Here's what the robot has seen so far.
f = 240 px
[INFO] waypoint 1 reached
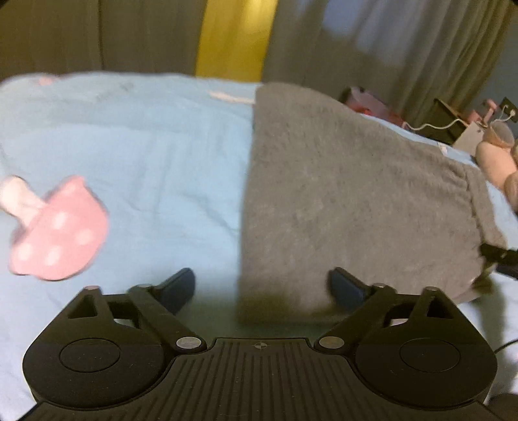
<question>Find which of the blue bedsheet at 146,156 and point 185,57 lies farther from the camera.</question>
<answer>Farther: point 185,57</answer>
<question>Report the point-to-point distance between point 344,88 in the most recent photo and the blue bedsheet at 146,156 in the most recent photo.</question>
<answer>They're about 114.7 centimetres apart.</answer>
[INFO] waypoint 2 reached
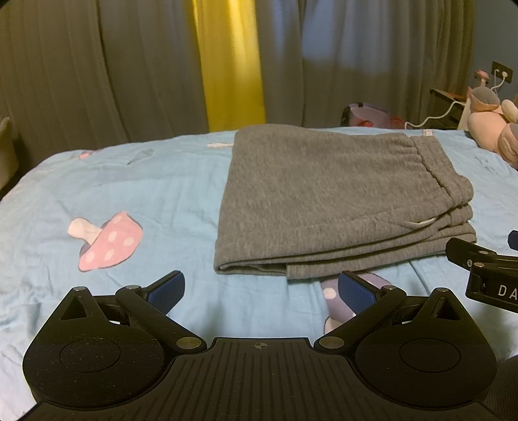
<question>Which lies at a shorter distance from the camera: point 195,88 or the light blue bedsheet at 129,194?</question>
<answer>Going with the light blue bedsheet at 129,194.</answer>
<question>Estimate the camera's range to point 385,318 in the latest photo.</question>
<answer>I'd estimate 7.3 centimetres.</answer>
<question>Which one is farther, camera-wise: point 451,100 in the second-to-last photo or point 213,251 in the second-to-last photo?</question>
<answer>Point 451,100 in the second-to-last photo is the more distant one.</answer>
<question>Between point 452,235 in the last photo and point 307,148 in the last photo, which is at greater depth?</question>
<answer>It's point 307,148 in the last photo.</answer>
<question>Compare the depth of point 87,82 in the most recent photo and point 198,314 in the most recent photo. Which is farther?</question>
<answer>Point 87,82 in the most recent photo is the more distant one.</answer>
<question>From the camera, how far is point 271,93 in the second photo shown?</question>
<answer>I'd estimate 101.6 centimetres.</answer>
